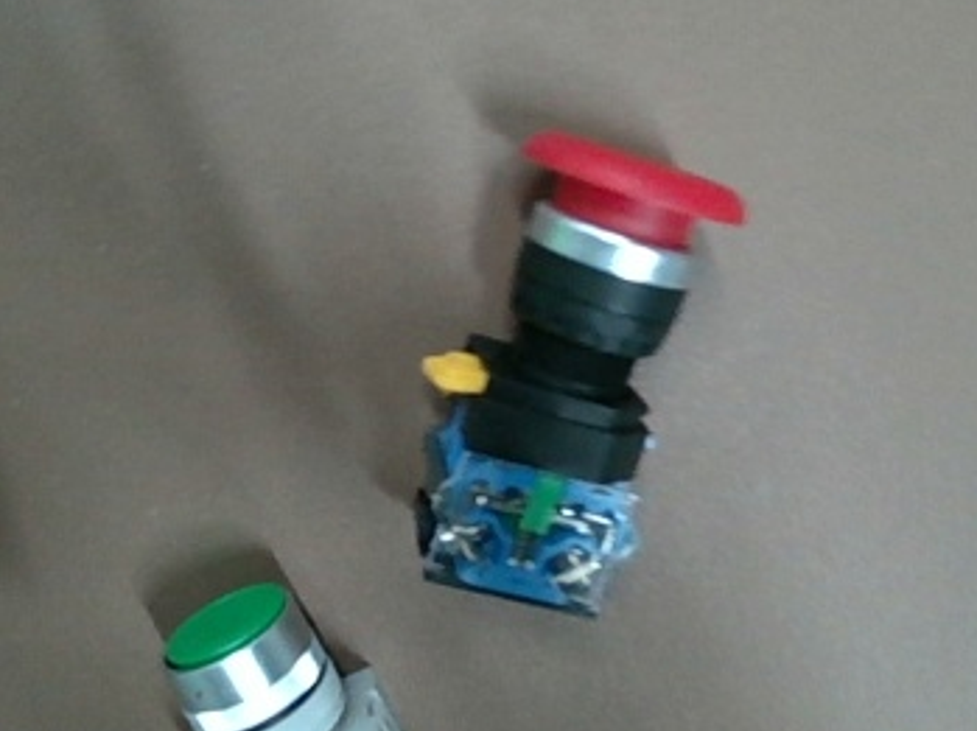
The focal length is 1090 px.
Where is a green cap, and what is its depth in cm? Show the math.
Position in the image: (250, 611)
Endpoints: (167, 657), (287, 592)
Size in the image = sqrt((287 - 167)^2 + (657 - 592)^2) = 136 px
Actual size: about 2.4 cm
Depth = focal length * actual size / size in the image = 1090 * 2.4 / 136 = 19.2 cm
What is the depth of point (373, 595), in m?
0.213
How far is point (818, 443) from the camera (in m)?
0.215
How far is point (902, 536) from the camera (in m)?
0.223
